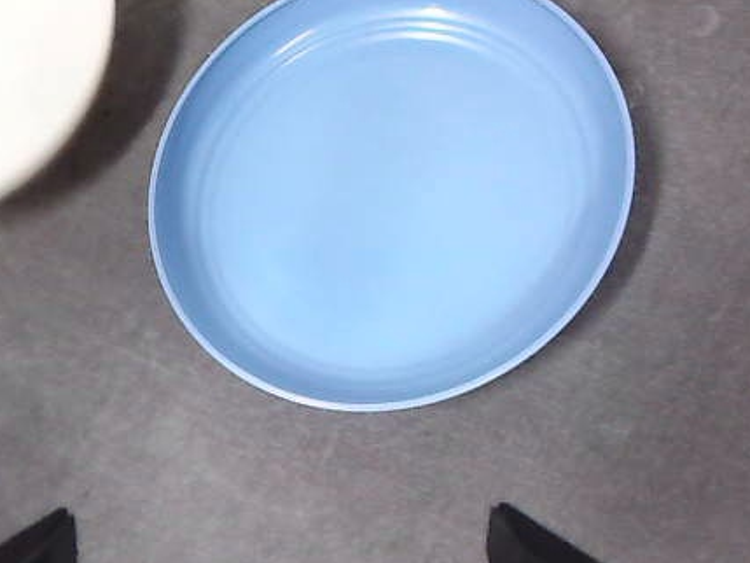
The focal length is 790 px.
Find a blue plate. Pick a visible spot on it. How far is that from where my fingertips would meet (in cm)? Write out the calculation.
Where the fingertips would meet: at (287, 533), depth ≈ 12.3 cm
Blue plate: at (394, 172), depth ≈ 34.7 cm
Forward = object depth − fingertip depth = 34.7 − 12.3 = 22.4 cm
Right of the fingertips ≈ 4.9 cm
Down from the fingertips ≈ -10.5 cm
Total distance = √(forward² + right² + down²) = √(22.4² + 4.9² + (-10.5)²) = 25.2 cm
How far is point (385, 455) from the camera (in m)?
0.320
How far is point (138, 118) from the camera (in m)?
0.399
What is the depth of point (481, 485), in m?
0.307
